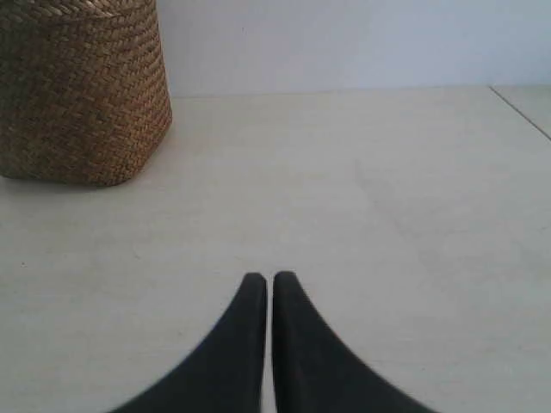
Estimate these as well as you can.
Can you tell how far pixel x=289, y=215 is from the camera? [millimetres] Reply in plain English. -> From where the picture was taken, pixel x=289, y=215 is about 427 millimetres away.
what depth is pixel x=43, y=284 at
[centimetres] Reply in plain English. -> In camera coordinates, pixel x=43, y=284 has a depth of 36.1 centimetres.
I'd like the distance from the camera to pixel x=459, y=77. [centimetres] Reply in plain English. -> Pixel x=459, y=77 lies at roughly 67.4 centimetres from the camera.
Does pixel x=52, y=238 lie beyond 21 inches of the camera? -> no
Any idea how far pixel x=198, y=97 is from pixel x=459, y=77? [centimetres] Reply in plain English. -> From pixel x=198, y=97 to pixel x=459, y=77 it is 41.4 centimetres.
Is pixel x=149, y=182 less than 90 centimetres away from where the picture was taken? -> yes
